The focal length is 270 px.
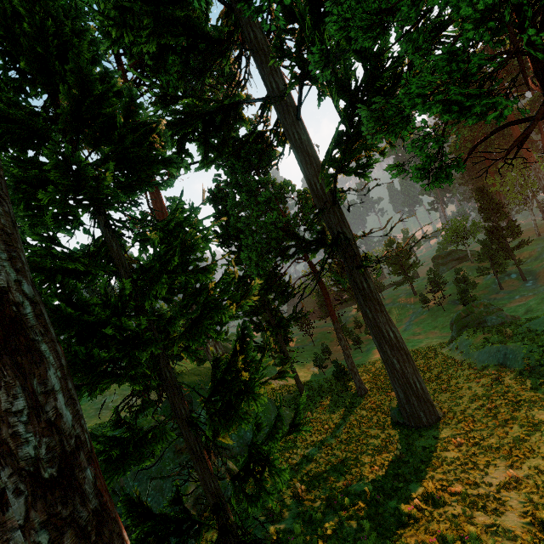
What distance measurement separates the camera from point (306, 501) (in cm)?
1159

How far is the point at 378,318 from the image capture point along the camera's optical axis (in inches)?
655

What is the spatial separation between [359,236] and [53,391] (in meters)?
17.8

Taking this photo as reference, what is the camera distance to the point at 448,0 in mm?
5641

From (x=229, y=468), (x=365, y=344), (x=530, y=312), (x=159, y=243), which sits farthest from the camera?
(x=365, y=344)

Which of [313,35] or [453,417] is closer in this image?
[313,35]

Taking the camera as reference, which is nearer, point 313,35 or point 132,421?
point 313,35

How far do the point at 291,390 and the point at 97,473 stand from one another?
109 ft

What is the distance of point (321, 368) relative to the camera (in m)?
39.4

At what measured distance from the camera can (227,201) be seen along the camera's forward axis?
92.9ft

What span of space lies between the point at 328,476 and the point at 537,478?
317 inches

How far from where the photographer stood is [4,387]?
154 centimetres

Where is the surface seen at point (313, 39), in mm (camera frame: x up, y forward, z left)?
(9175, 10734, -1627)

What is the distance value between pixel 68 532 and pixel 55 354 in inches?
40.7

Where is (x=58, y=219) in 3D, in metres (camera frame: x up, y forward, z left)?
(1.08, 5.60, 4.40)

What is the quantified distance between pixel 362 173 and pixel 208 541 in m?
18.3

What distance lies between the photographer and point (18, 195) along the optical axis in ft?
16.3

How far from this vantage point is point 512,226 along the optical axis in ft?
134

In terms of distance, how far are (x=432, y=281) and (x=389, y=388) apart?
1112 inches

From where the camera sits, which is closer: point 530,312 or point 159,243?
point 159,243

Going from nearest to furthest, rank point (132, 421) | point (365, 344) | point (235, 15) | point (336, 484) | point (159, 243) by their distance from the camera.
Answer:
point (159, 243)
point (336, 484)
point (235, 15)
point (132, 421)
point (365, 344)

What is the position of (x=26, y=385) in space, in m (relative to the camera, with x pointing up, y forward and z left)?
(-0.67, 1.62, 1.46)

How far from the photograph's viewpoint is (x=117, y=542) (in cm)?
178
